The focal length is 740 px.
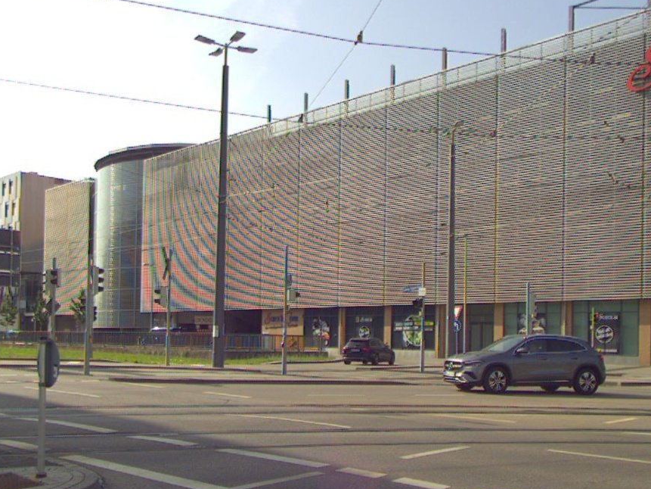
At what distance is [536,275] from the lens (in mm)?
58727

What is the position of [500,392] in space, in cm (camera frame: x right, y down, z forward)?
(418, 348, 1858)

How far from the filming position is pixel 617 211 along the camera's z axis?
55.5m

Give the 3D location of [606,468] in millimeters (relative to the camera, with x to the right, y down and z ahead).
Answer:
(2863, 2231, 7956)

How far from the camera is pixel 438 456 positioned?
8.38m

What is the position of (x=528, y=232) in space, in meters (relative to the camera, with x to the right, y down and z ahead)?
(15.01, -0.68, 59.46)

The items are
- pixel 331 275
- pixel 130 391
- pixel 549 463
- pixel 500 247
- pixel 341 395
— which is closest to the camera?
pixel 549 463

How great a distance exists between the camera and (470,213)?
63.2 m

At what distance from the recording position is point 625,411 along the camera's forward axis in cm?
1437

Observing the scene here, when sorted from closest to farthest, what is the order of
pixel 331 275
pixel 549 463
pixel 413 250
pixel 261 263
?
pixel 549 463 → pixel 413 250 → pixel 331 275 → pixel 261 263

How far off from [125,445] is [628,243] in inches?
2035

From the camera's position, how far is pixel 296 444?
901cm

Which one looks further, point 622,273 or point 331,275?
point 331,275

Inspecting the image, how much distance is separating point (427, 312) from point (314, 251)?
46.5ft

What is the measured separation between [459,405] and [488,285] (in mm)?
47440

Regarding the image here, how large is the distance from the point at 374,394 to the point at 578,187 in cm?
4491

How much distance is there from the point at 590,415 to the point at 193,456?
8.25 m

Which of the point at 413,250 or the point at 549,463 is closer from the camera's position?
the point at 549,463

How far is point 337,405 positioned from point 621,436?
5176 mm

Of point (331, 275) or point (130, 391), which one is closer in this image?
point (130, 391)

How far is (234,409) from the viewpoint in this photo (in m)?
12.7

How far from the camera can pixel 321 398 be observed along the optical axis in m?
15.6

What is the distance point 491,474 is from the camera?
750cm
